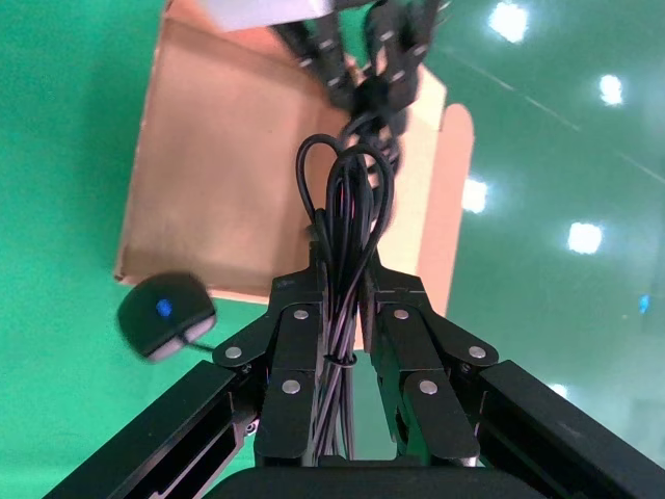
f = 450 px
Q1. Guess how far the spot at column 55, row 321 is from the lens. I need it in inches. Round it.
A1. Roughly 14 inches.

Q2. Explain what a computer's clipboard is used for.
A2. It temporarily holds copied or cut data so that it can be pasted elsewhere.

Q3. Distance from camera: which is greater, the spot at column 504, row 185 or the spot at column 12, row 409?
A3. The spot at column 504, row 185.

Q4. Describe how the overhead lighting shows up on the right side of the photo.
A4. As bright, glaring white reflections.

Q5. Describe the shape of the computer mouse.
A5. It is rounded and roughly oval.

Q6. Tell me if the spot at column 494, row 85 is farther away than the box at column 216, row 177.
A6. Yep.

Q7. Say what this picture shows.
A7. A black gripper holds a bundle of dark cables above an open cardboard box, with a computer mouse beside it on a green surface and another gripper at the top.

